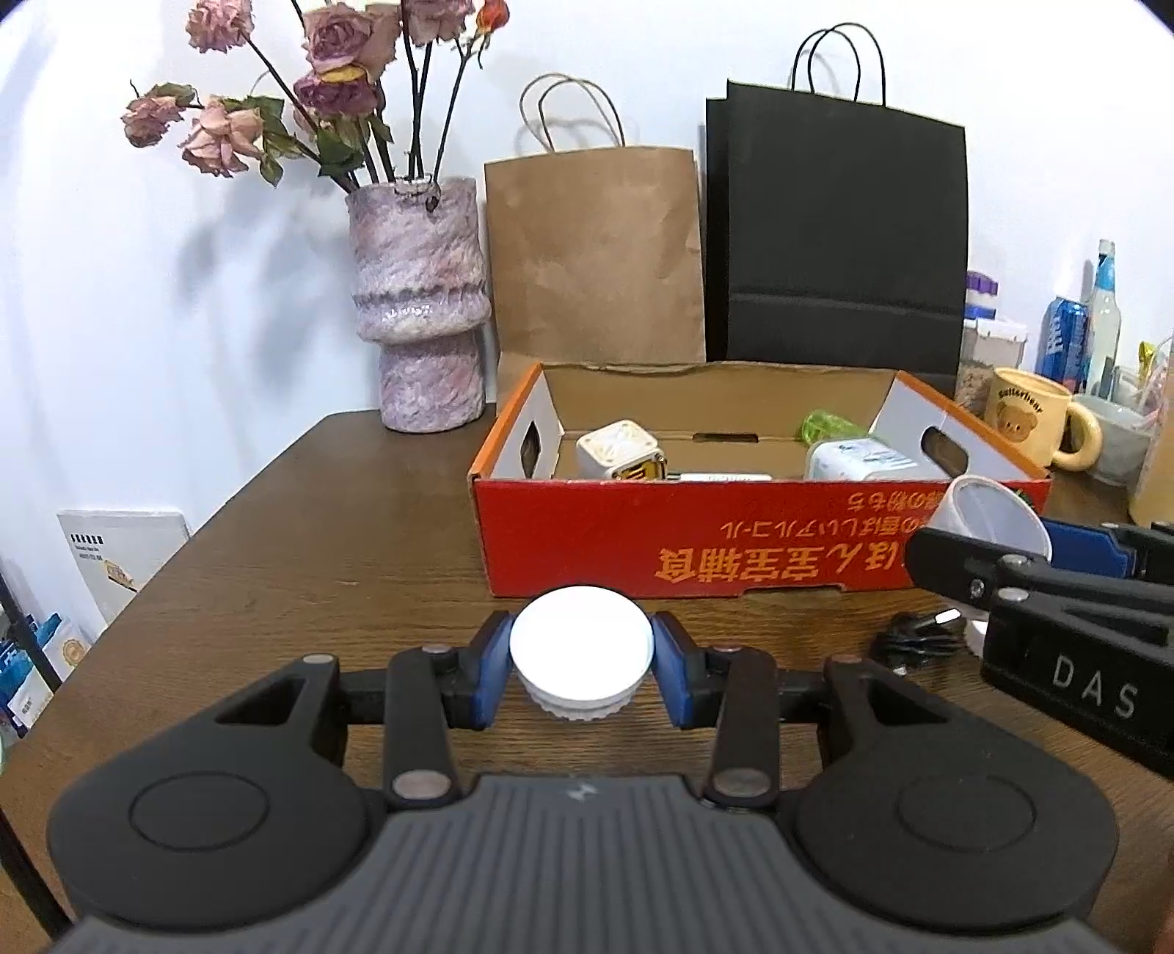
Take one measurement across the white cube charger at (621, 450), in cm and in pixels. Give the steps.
Real size ≈ 5.4 cm
Edges: (576, 449), (663, 451)
Size in the image = √((663 − 576)² + (451 − 449)²) = 87 px
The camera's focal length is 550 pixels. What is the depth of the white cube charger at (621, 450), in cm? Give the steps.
Depth = focal length × real size / size in the image = 550 × 5.4 / 87 = 34.1 cm
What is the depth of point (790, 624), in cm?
26.0
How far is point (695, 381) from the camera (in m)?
0.458
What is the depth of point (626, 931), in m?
0.037
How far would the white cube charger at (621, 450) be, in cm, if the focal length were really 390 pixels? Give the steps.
Depth = focal length × real size / size in the image = 390 × 5.4 / 87 = 24.2 cm
